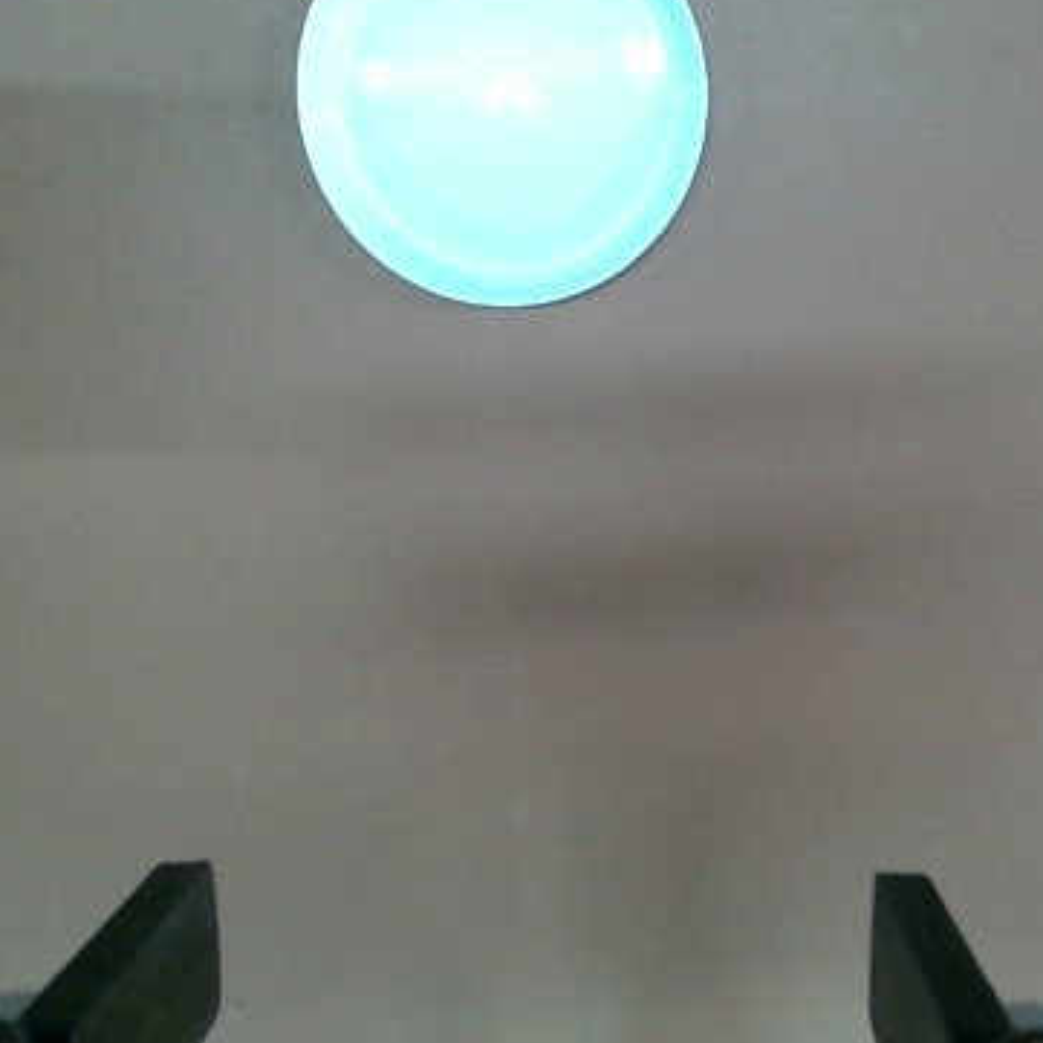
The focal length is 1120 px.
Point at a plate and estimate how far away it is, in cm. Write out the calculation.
Location: (501, 56)
Edges: (299, 91), (706, 91)
Apparent span = 706 - 299 = 407 px
True span ~ 18.5 cm
Distance from the camera = focal length * true span / apparent span = 1120 * 18.5 / 407 = 50.9 cm
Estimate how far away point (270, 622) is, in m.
0.588
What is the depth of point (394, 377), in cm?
55.4
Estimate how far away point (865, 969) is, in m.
0.647
